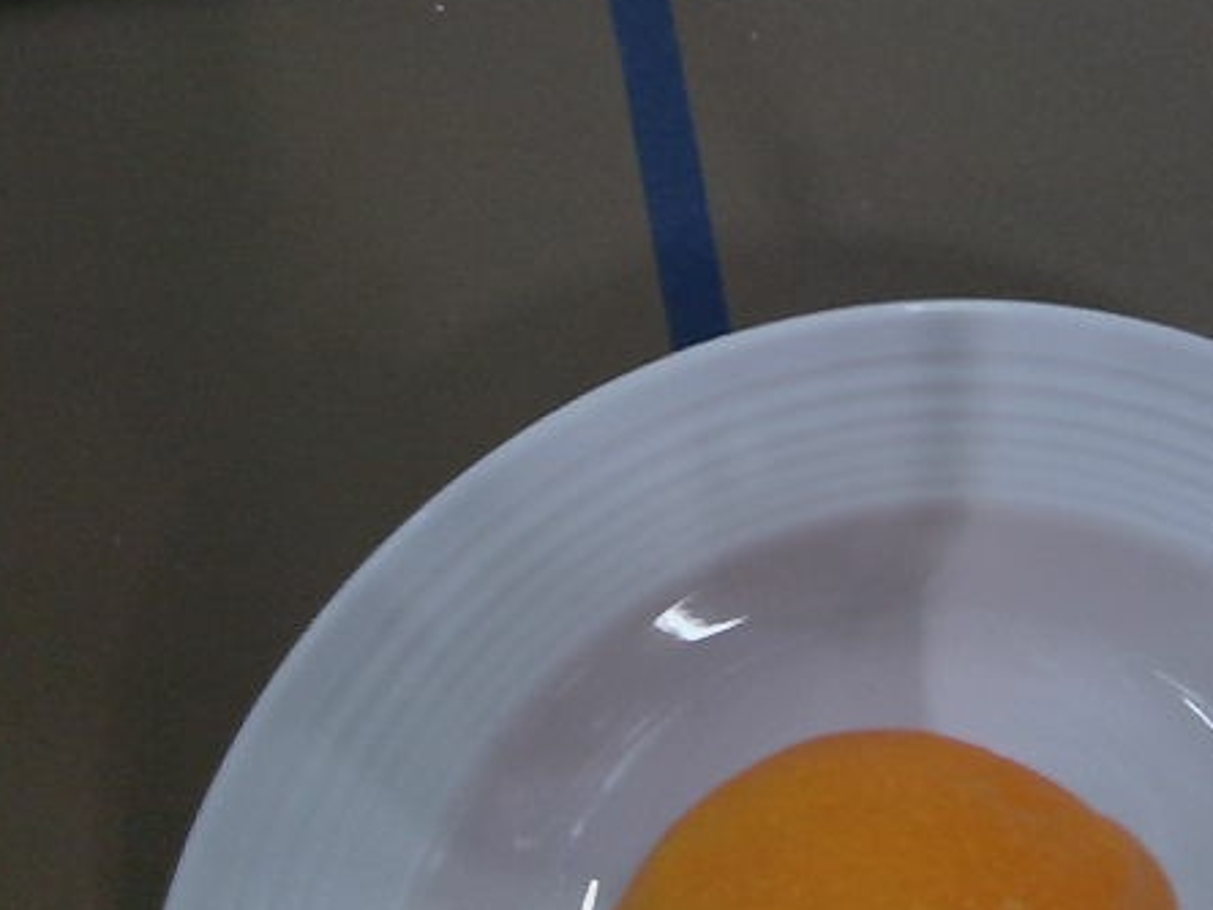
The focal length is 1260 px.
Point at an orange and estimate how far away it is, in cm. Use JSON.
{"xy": [870, 845], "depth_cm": 13.7}
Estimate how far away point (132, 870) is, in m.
0.20
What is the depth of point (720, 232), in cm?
21.1
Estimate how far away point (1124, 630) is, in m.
0.19
